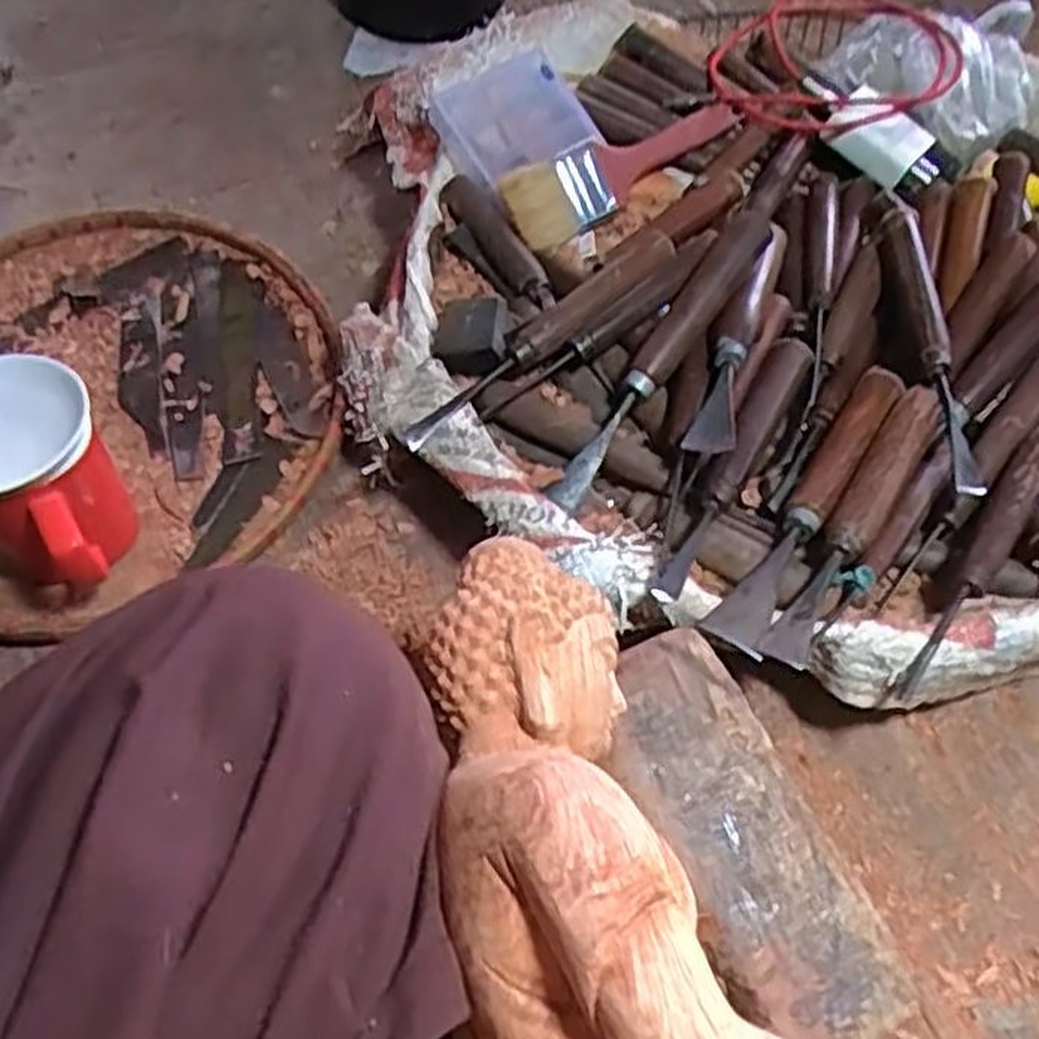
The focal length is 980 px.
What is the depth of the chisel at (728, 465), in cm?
49.2
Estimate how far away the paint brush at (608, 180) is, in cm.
61.1
